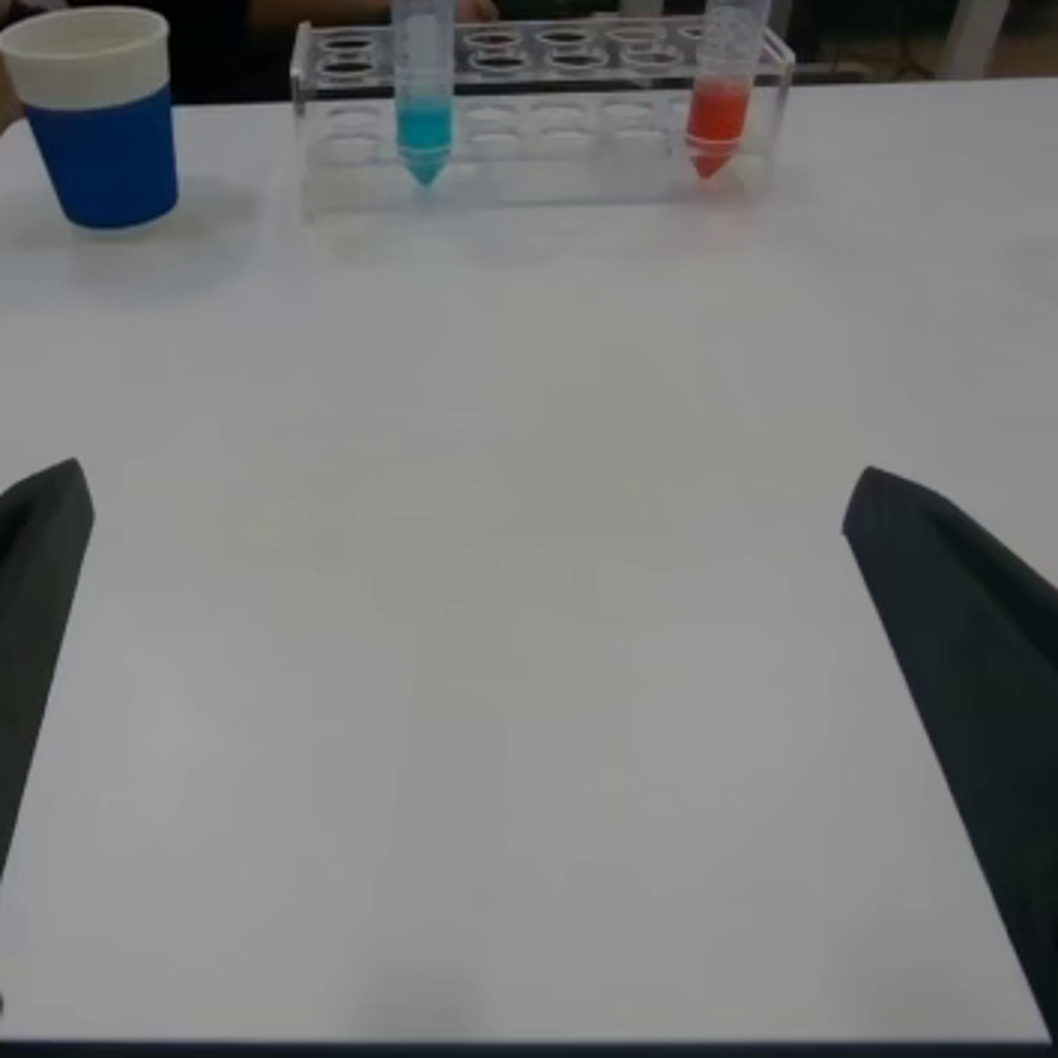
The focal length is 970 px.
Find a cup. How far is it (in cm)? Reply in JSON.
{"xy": [94, 147], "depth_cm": 44.7}
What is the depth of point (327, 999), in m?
0.215
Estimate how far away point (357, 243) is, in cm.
47.5
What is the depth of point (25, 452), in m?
0.361
